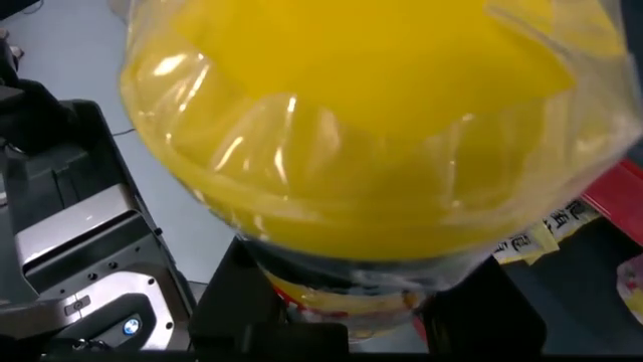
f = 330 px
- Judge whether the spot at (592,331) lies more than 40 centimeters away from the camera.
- Yes
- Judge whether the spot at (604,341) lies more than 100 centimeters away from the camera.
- No
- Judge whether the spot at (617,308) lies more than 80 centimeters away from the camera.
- No
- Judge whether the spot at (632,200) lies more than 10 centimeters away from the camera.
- Yes
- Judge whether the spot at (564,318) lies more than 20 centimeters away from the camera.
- Yes
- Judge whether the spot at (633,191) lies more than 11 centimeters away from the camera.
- Yes
